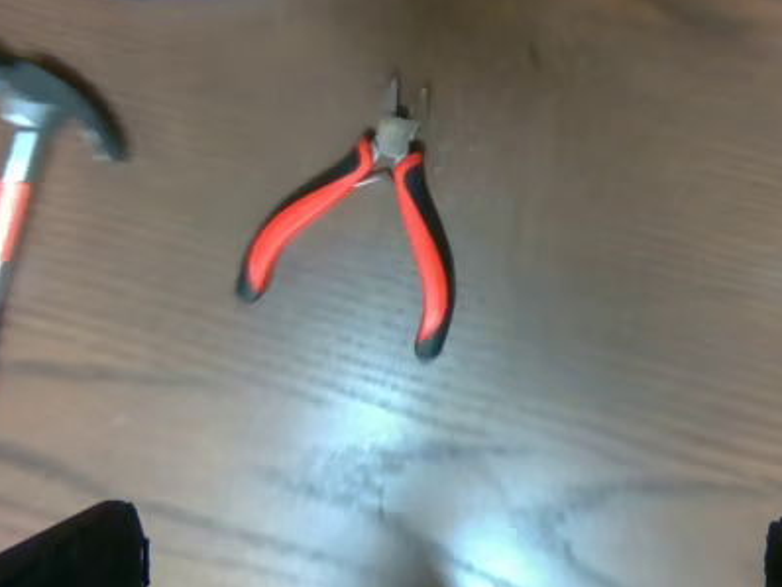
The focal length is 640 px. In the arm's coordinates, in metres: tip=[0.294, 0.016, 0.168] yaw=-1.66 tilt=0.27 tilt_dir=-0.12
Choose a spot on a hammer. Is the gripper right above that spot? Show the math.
Hammer: pixel (42, 91)
Where the gripper would land: (453, 322)
Error right in the image ≈ -0.158 m
Error up in the image ≈ 0.090 m
Image right, in the arm's axes = (cos(yaw), sin(yaw)) = (cos(-1.66), sin(-1.66)) = (-0.089, -0.996)
Image up, in the arm's axes = (-sin(yaw), cos(yaw)) = (0.996, -0.089)
Move = error right * image right + error up * image up = -0.158 * (-0.089, -0.996) + 0.090 * (0.996, -0.089) = (0.104, 0.149) m
Goal = tip + move = (0.294, 0.016) + (0.104, 0.149) = (0.398, 0.165) m
Length of the move = sqrt(0.104^2 + 0.149^2) = 0.182 m
Lined up (within 0.02 m)? 0.182 >= 0.02, so no
